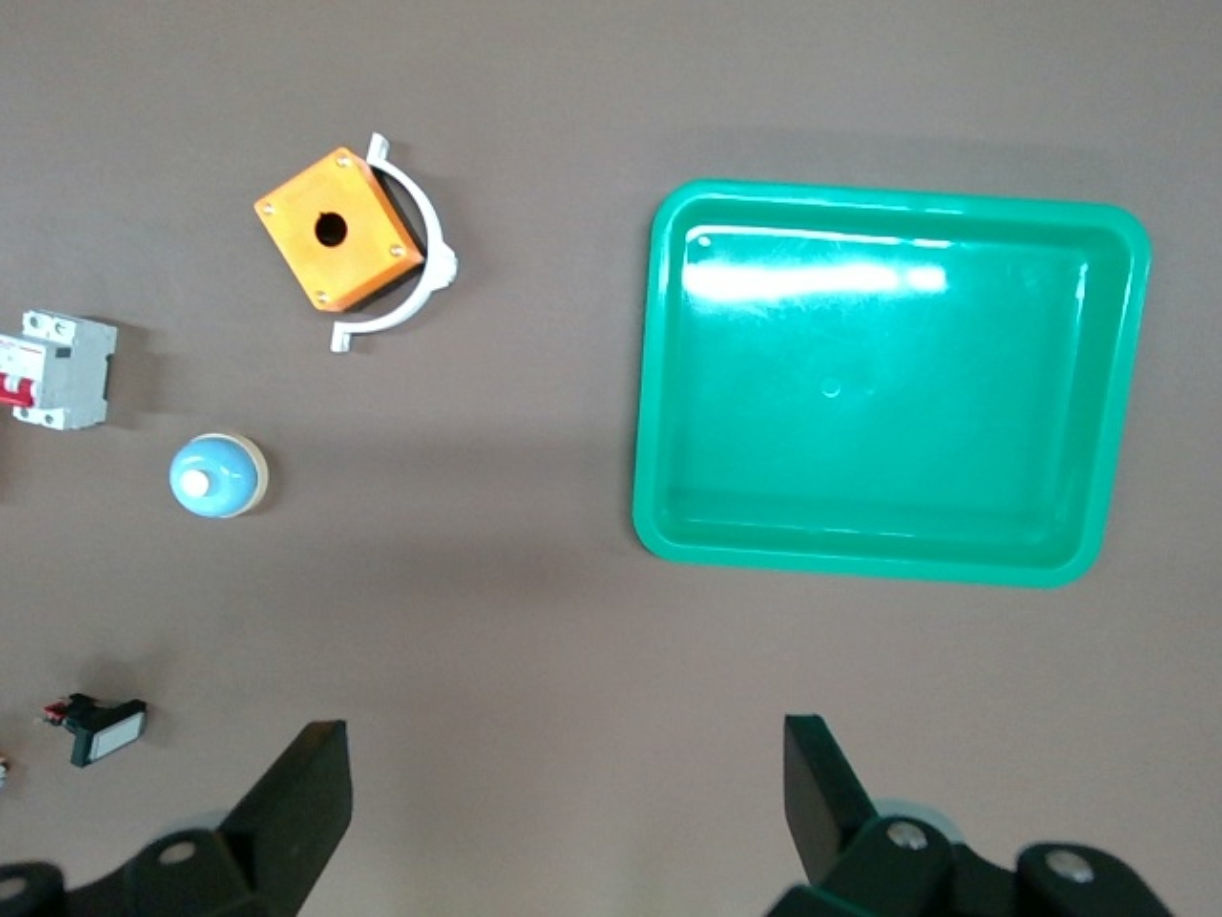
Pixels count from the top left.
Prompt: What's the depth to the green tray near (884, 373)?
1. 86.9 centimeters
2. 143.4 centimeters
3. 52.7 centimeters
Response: 3.

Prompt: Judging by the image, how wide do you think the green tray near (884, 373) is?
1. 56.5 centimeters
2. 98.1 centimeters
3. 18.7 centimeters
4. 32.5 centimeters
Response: 4.

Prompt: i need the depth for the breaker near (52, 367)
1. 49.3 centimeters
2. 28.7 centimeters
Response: 1.

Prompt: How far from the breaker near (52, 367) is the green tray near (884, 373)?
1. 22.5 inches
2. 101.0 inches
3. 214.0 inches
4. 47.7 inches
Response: 1.

